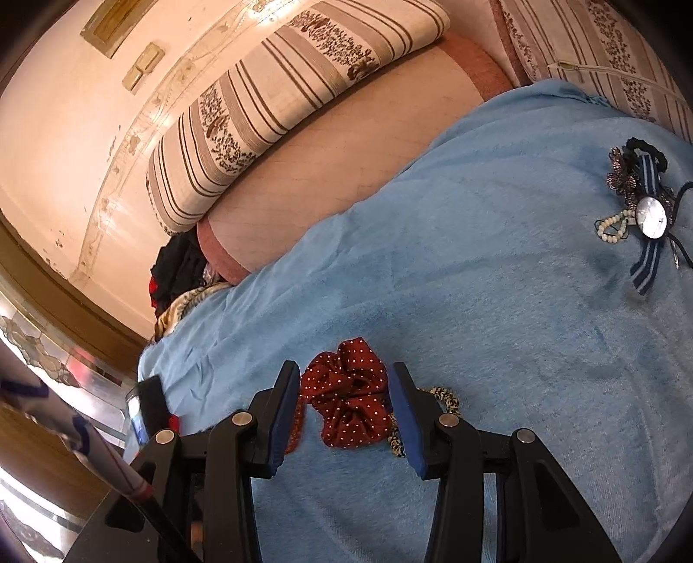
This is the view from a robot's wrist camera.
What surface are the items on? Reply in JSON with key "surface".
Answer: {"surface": "blue cloth"}
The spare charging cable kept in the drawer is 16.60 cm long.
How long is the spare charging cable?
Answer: 16.60 cm
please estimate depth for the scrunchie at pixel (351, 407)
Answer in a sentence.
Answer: I'd say 189 millimeters.
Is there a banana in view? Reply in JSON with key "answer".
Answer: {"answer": "no"}
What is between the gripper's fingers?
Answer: a red scrunchie with white dots
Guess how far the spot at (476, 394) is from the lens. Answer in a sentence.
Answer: I'd say 160 millimeters.
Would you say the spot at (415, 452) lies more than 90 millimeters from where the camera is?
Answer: Nope
